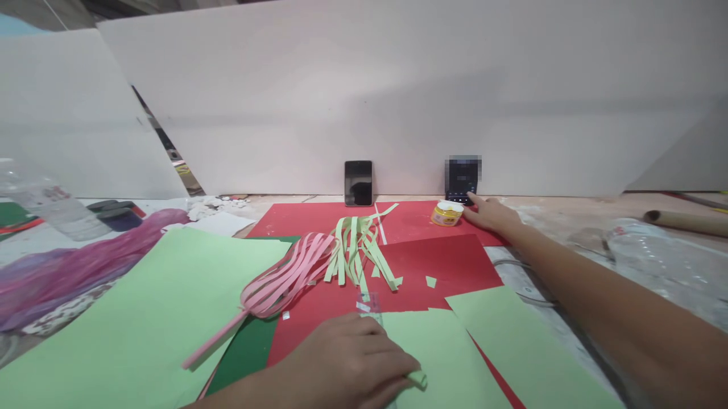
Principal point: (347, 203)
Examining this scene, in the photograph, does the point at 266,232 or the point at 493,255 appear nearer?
the point at 493,255

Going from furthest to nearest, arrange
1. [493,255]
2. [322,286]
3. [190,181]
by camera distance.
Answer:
[190,181] > [493,255] > [322,286]

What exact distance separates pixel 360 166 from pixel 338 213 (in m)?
0.178

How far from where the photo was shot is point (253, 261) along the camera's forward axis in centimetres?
31.9

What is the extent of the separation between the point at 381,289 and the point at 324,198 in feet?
1.191

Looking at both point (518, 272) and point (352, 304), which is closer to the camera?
point (352, 304)

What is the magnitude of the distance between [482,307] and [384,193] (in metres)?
0.404

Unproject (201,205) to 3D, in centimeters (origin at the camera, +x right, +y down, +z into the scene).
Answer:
(-39.9, 0.7, 49.1)

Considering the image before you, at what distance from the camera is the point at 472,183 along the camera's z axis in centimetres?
46.4

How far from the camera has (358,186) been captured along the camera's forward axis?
19.03 inches

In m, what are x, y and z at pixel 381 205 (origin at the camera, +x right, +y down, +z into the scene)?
(0.095, 0.008, 0.507)

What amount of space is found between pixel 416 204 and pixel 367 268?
0.287 meters

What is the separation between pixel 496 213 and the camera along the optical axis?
14.52 inches

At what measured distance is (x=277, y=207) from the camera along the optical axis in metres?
0.516

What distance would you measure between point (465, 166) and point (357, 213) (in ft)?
1.047

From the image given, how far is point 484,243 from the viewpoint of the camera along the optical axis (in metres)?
0.349

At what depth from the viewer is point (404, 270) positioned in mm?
284

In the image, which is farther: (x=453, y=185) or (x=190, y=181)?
(x=190, y=181)

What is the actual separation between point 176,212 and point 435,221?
599mm

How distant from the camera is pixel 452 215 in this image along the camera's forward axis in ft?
1.252

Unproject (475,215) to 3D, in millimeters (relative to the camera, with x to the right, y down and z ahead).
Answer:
(283, 36, 399)

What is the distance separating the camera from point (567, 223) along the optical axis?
398 millimetres

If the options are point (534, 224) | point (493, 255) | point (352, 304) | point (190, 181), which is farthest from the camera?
point (190, 181)
